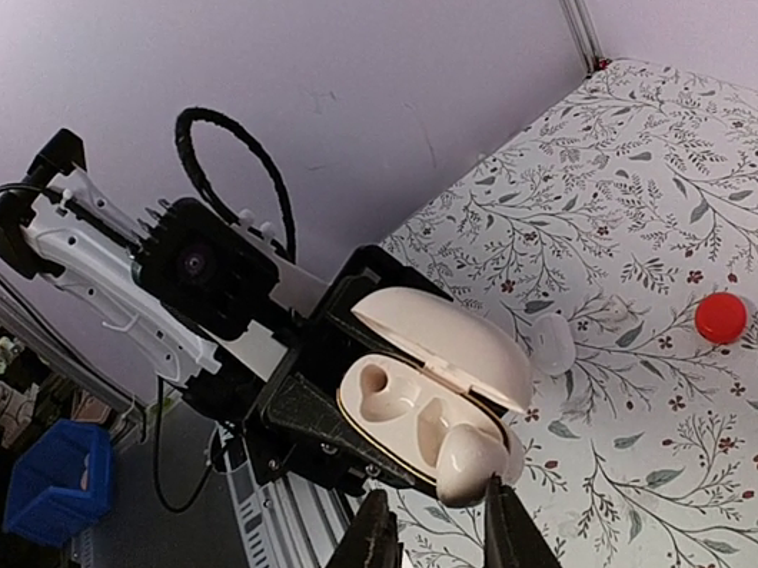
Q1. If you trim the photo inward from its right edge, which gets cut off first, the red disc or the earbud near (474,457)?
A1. the red disc

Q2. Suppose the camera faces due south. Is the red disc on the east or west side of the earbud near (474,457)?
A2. west

